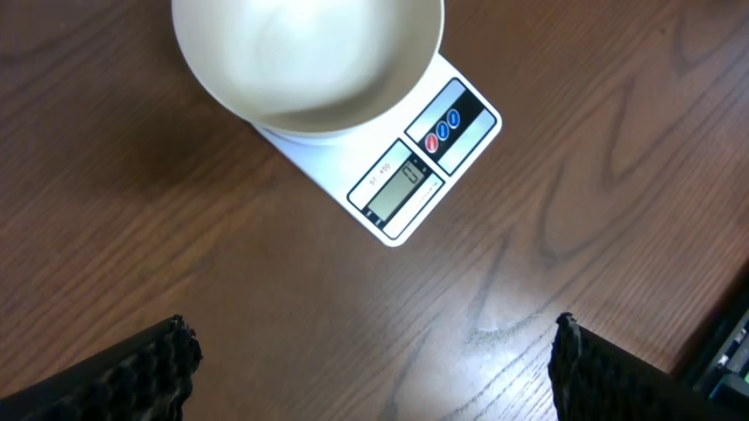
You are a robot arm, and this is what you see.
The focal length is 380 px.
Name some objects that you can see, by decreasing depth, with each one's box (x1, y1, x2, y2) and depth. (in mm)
- white digital kitchen scale: [256, 54, 502, 247], 316 mm
- white bowl: [172, 0, 444, 137], 294 mm

